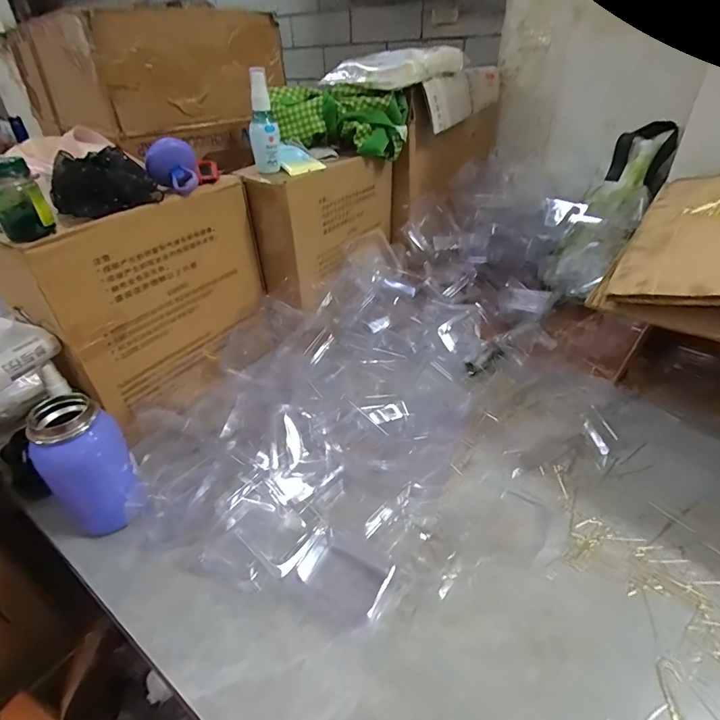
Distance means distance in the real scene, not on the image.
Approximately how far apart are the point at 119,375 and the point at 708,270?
642 mm

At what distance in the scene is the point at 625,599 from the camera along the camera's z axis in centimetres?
37.6

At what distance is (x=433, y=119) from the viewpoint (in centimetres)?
70.3

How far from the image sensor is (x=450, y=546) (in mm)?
421

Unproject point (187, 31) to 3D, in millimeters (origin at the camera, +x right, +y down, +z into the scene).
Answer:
(-271, -516, 665)

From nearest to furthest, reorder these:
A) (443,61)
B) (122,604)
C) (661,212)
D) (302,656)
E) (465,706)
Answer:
(465,706)
(302,656)
(122,604)
(661,212)
(443,61)

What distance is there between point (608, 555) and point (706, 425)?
0.264 m

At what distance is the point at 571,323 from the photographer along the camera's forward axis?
739mm

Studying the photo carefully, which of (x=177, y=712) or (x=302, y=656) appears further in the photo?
(x=177, y=712)

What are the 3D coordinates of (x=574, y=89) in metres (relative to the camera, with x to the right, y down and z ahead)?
(0.425, -0.536, 0.840)

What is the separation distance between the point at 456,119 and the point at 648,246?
435 mm

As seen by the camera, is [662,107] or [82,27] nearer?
[82,27]

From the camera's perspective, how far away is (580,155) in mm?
874

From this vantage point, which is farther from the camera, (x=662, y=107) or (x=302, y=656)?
(x=662, y=107)

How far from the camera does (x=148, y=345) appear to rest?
0.530m

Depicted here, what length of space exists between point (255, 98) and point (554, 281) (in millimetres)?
598

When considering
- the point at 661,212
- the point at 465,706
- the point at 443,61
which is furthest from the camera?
the point at 443,61

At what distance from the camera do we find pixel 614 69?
30.81 inches

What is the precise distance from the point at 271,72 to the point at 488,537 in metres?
0.816

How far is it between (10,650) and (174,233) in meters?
0.603

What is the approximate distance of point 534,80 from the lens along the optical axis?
0.874m

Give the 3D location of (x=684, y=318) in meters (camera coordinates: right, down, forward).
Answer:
(0.323, -0.041, 0.422)

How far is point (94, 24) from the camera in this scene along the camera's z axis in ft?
1.972
